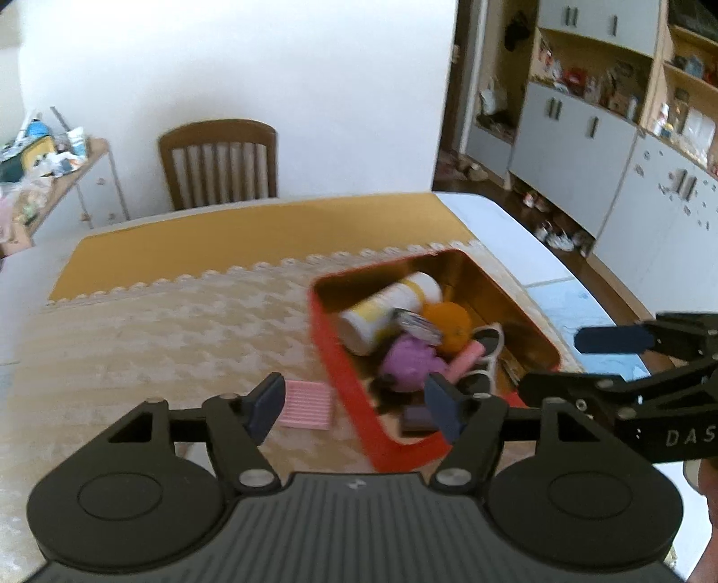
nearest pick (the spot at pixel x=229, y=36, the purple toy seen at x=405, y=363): the purple toy seen at x=405, y=363
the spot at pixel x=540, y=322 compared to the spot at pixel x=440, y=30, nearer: the spot at pixel x=540, y=322
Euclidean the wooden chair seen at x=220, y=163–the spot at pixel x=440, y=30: 951 mm
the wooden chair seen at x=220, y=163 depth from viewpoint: 1034 mm
